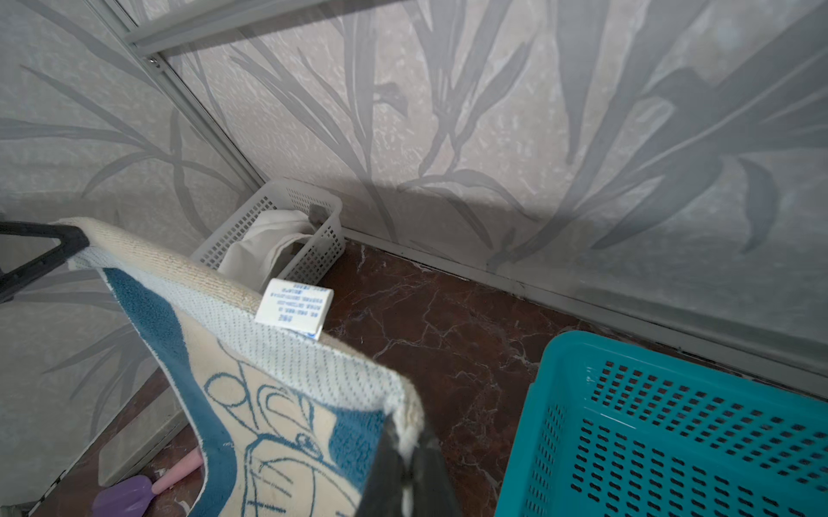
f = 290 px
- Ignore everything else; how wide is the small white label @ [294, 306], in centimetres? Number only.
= 2.3
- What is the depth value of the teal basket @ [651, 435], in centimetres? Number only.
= 30.1
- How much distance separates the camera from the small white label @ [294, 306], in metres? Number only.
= 0.147
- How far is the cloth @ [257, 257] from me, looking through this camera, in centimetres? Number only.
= 48.4
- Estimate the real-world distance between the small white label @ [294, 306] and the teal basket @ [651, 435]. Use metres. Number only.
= 0.377
